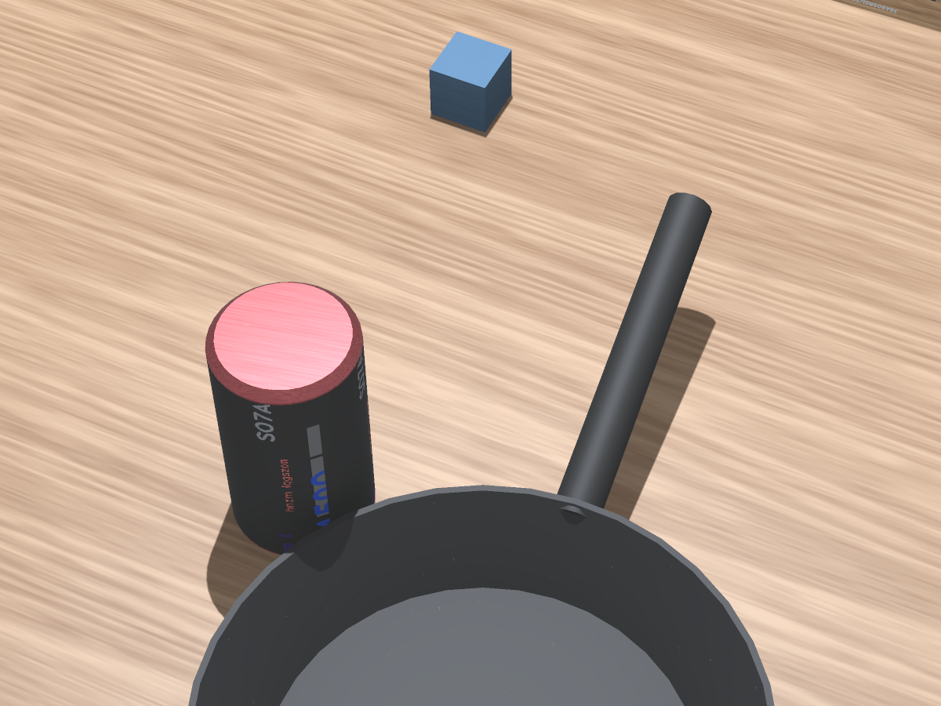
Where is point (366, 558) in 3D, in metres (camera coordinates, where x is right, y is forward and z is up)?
(-0.046, 0.923, -0.090)

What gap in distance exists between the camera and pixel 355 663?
916mm

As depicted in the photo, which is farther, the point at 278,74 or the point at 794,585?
the point at 278,74

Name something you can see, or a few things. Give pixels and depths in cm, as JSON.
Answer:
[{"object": "can", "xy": [291, 410], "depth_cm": 86.6}]

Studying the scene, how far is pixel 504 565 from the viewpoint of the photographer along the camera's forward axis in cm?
93.5

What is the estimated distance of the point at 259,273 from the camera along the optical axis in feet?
3.488

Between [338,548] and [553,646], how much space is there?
0.339ft

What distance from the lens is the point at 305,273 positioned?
1063 mm

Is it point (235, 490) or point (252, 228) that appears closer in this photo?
point (235, 490)

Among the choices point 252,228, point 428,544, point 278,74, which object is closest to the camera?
point 428,544

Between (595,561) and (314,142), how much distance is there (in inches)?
12.43

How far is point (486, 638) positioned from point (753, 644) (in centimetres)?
12.1

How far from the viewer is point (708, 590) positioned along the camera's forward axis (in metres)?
0.890

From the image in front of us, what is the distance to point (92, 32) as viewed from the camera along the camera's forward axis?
3.859 ft

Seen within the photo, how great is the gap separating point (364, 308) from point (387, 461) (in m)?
0.095

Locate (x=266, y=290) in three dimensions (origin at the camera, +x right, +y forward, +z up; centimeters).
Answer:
(-8.7, 89.5, 2.6)

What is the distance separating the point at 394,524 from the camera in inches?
36.32

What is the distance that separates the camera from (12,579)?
950mm
